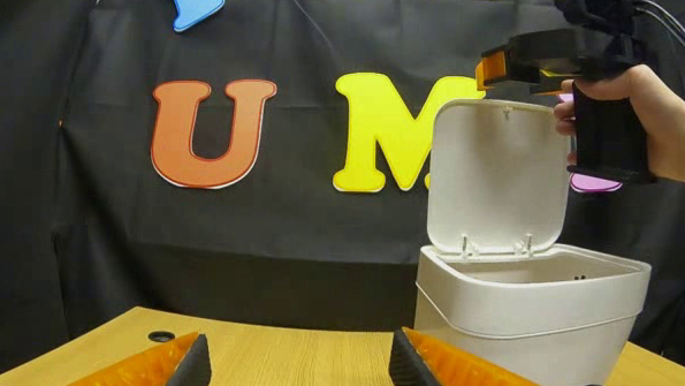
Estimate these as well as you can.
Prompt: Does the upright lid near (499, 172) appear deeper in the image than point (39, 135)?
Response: No.

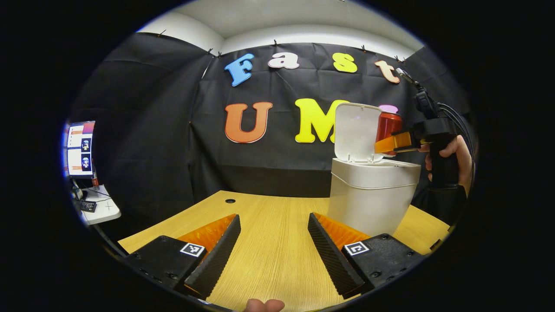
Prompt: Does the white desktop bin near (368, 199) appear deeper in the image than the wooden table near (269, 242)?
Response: No.

